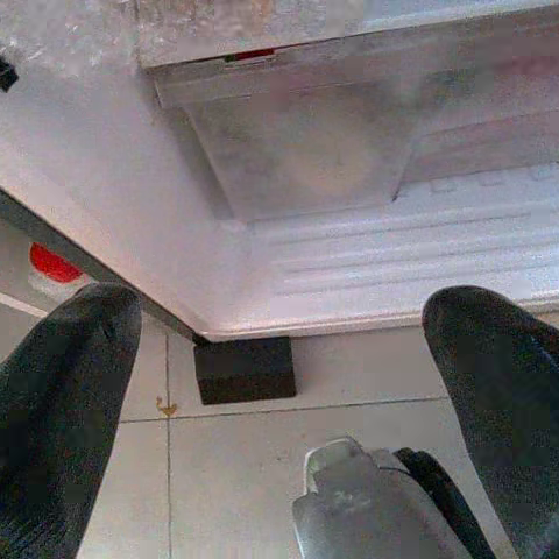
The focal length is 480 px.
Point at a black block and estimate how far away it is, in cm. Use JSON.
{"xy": [247, 369], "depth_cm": 52.2}
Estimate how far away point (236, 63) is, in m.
0.270
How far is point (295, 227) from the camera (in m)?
0.502
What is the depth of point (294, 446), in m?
0.531
